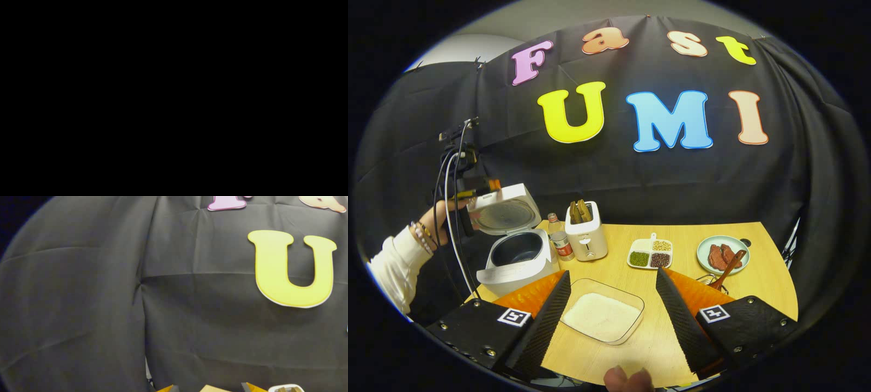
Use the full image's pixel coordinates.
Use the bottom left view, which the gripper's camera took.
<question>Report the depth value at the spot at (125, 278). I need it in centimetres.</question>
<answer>71</answer>
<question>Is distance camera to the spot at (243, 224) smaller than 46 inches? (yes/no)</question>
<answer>yes</answer>
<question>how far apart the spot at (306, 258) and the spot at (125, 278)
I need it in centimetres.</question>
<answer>78</answer>
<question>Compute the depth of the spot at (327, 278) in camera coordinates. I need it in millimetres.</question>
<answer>306</answer>
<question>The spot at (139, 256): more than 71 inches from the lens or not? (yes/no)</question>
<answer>no</answer>
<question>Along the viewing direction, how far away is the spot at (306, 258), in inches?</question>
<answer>14</answer>
